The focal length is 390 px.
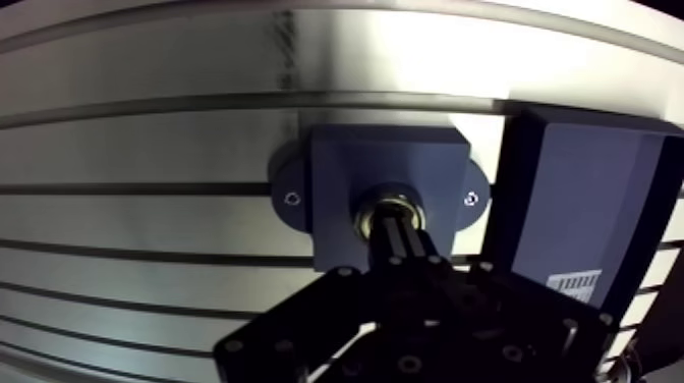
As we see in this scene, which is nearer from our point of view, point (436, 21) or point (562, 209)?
point (436, 21)

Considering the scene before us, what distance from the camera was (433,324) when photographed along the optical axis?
0.104 meters

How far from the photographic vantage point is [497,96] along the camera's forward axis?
185 mm

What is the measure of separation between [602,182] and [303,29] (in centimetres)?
19.9

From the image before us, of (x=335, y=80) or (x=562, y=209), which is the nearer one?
(x=335, y=80)

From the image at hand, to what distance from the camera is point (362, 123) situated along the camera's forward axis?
0.193 meters

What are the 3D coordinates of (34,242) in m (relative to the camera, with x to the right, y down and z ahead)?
(-0.229, 0.037, 0.240)

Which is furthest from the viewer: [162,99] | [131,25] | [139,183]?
[139,183]

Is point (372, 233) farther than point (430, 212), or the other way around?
point (430, 212)

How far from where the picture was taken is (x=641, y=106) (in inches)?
7.14

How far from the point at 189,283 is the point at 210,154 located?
0.098 meters

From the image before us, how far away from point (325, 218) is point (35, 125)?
19.0 cm

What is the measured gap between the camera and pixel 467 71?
180 mm

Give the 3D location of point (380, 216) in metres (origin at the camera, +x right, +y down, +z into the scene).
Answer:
(0.024, 0.009, 0.176)

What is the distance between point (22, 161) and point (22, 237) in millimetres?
71

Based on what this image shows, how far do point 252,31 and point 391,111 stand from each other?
0.258ft

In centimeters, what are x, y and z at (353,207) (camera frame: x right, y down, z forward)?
(1.3, 0.6, 18.9)

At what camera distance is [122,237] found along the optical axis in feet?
0.757

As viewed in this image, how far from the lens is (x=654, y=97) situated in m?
0.178

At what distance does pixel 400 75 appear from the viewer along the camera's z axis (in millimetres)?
182

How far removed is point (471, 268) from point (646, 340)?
36.5cm

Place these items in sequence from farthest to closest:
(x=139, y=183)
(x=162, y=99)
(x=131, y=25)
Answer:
(x=139, y=183) > (x=162, y=99) > (x=131, y=25)

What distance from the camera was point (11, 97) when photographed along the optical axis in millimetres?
182
